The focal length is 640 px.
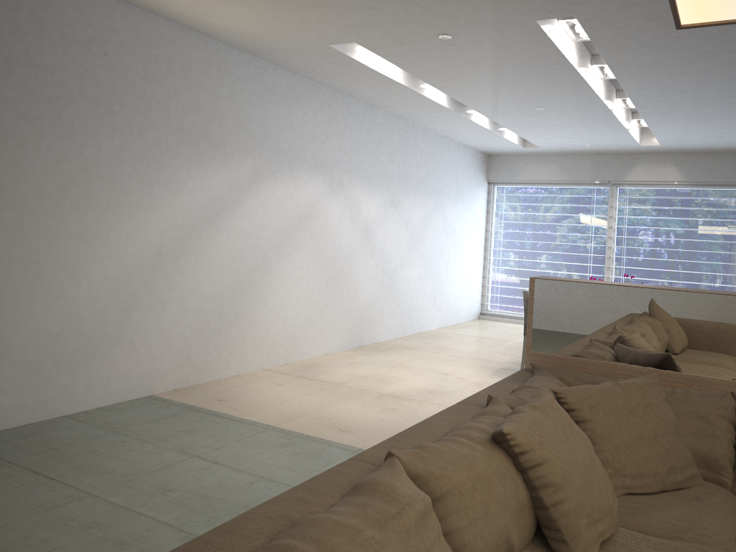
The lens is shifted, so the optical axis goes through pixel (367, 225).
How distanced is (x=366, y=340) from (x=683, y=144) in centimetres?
457

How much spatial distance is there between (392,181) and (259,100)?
236 cm

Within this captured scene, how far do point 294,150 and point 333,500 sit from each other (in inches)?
175

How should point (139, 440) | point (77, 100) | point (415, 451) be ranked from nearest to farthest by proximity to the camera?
point (415, 451) → point (139, 440) → point (77, 100)

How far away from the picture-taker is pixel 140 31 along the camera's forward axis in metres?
4.03

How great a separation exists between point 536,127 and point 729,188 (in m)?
2.95

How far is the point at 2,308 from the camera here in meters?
3.35

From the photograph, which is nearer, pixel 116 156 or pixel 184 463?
pixel 184 463

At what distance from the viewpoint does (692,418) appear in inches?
86.1

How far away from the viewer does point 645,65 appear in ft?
15.1

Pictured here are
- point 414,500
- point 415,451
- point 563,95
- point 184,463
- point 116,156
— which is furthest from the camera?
point 563,95

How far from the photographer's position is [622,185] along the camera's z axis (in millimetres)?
8751

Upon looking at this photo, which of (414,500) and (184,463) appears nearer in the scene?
(414,500)

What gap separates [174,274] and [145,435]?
124 cm

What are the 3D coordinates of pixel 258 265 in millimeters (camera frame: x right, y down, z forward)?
(-885, 320, 5129)

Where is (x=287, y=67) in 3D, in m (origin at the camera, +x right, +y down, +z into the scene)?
(-0.67, -1.31, 5.28)

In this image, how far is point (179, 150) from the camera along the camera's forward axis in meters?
4.35

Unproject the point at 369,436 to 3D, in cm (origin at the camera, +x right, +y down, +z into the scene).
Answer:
(1, 121, 364)

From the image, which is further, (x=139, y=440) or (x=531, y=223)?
(x=531, y=223)

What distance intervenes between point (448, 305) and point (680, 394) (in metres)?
6.35

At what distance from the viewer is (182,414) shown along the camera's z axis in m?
3.85

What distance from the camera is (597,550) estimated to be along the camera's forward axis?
5.01 feet

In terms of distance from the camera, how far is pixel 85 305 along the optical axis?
149 inches
